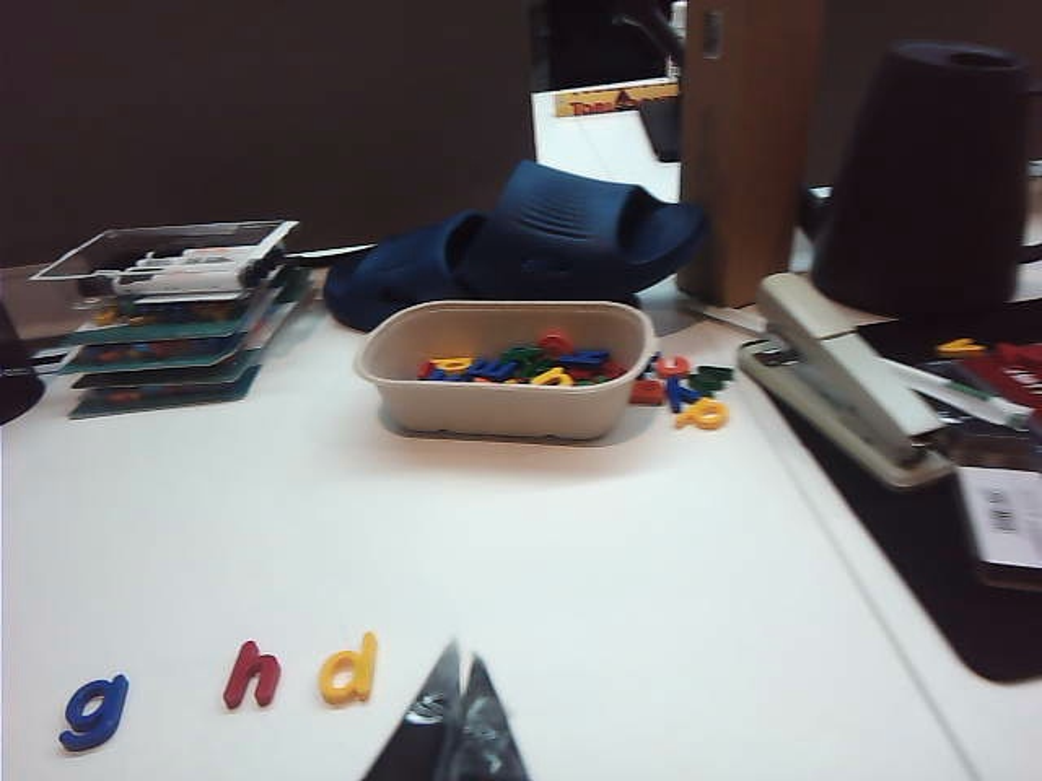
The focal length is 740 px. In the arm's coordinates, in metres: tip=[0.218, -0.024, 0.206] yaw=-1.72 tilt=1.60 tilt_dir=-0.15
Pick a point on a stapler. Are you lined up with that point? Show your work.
Stapler: at (840, 376)
Spot straight below the gripper: below the picture
Error right in the picture ≈ 0.162 m
Error up in the picture ≈ 0.308 m
Picture right, in the arm's axes = (cos(yaw), sin(yaw)) = (cos(-1.72), sin(-1.72)) = (-0.149, -0.989)
Picture up, in the arm's axes = (-sin(yaw), cos(yaw)) = (0.989, -0.149)
Move = error right · picture right + error up · picture up = 0.162 · (-0.149, -0.989) + 0.308 · (0.989, -0.149) = (0.280, -0.206) m
Target = tip + move = (0.218, -0.024) + (0.280, -0.206) = (0.498, -0.230) m
Length of the move = √(0.280² + (-0.206)²) = 0.348 m
Lined up (within 0.02 m)? 0.348 ≥ 0.02, so no
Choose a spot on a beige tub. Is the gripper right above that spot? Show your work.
Beige tub: at (507, 370)
Spot straight below the gripper: below the picture
Error right in the picture ≈ -0.035 m
Error up in the picture ≈ 0.382 m
Picture right, in the arm's axes = (cos(yaw), sin(yaw)) = (cos(-1.72), sin(-1.72)) = (-0.149, -0.989)
Picture up, in the arm's axes = (-sin(yaw), cos(yaw)) = (0.989, -0.149)
Move = error right · picture right + error up · picture up = -0.035 · (-0.149, -0.989) + 0.382 · (0.989, -0.149) = (0.383, -0.022) m
Target = tip + move = (0.218, -0.024) + (0.383, -0.022) = (0.601, -0.046) m
Length of the move = √(0.383² + (-0.022)²) = 0.384 m
Lined up (within 0.02 m)? 0.384 ≥ 0.02, so no
